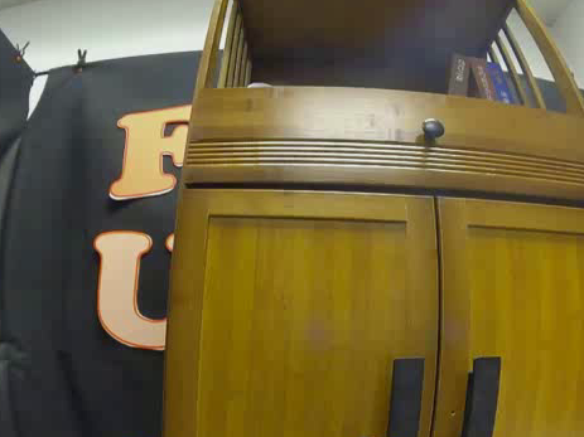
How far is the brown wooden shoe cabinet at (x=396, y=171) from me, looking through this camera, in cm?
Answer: I'd estimate 44.1cm.
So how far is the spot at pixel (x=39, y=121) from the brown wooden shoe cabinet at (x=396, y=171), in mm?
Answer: About 1139mm, straight-line.
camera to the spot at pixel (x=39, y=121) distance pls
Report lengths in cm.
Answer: Depth: 106.6cm.
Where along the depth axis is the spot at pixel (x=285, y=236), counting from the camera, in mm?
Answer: I'd estimate 422mm.
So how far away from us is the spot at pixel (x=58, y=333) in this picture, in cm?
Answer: The depth is 92.3cm.
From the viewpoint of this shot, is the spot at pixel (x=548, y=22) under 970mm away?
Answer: Nope.
